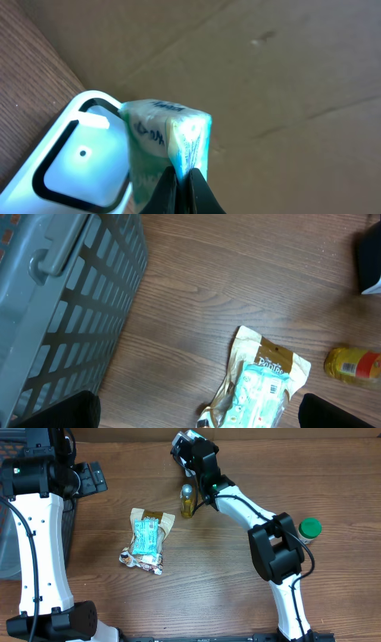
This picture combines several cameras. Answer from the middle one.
Input: What distance is the grey basket near (54,297) from the robot's fingertips? Answer in millimeters. A rough figure will do. Just the number.
Output: 119
